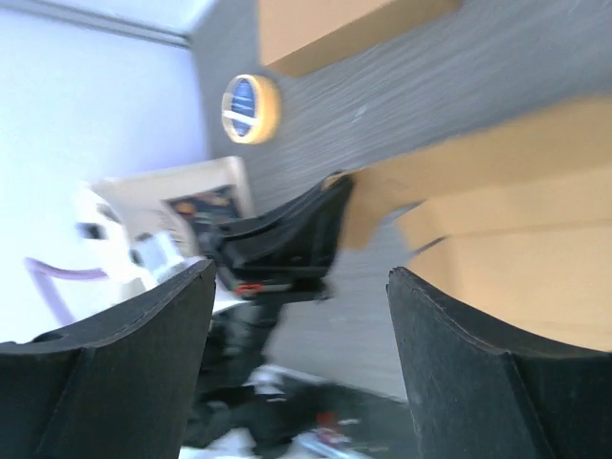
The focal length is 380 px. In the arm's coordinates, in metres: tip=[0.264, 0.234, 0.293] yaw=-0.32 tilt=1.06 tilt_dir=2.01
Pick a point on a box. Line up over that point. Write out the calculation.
Box: at (304, 35)
Spot straight below the gripper: (550, 214)
Gap right in the image ≈ -0.255 m
Gap up in the image ≈ 0.185 m
Image right, in the arm's axes = (cos(yaw), sin(yaw)) = (cos(-0.32), sin(-0.32)) = (0.949, -0.315)
Image up, in the arm's axes = (-sin(yaw), cos(yaw)) = (0.315, 0.949)
Move = gap right * image right + gap up * image up = -0.255 * (0.949, -0.315) + 0.185 * (0.315, 0.949) = (-0.184, 0.256) m
New position = tip + move = (0.264, 0.234) + (-0.184, 0.256) = (0.080, 0.490) m
Length of the move = sqrt((-0.184)^2 + 0.256^2) = 0.315 m
Lined up already (within 0.02 m)? 0.315 >= 0.02, so no
